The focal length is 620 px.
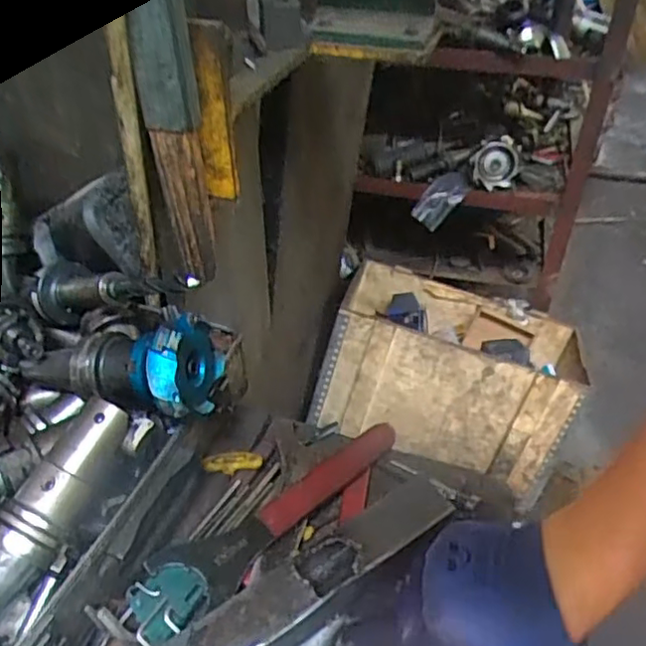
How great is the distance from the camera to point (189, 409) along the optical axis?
1.565ft

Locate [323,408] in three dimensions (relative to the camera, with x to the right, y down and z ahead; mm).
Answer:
(1, 183, 1326)

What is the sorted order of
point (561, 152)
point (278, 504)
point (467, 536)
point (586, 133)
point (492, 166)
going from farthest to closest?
1. point (561, 152)
2. point (492, 166)
3. point (586, 133)
4. point (278, 504)
5. point (467, 536)

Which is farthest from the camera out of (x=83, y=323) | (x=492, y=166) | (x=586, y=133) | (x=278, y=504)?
(x=492, y=166)

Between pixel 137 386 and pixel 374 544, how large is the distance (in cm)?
21.5

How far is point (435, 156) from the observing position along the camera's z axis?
4.345 feet

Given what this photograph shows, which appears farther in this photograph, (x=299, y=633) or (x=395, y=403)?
(x=395, y=403)

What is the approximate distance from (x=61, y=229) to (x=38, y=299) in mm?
75

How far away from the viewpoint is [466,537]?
1.309ft

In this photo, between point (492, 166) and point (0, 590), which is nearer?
point (0, 590)

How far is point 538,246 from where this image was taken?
1.64m

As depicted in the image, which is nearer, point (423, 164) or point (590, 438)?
point (423, 164)

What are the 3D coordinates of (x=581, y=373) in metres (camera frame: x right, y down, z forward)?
(0.511, 0.099, 1.230)

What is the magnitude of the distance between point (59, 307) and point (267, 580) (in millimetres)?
329

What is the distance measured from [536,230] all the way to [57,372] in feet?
4.50

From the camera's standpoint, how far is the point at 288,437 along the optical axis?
0.58 m

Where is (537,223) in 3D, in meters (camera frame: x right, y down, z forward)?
(0.552, -0.257, 1.606)

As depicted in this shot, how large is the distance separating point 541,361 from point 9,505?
1.20 metres

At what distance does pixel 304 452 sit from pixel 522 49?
868 mm

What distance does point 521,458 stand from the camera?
1.26m

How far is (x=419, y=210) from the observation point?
4.308 feet

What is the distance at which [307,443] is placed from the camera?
582 mm

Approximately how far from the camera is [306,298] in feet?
3.49
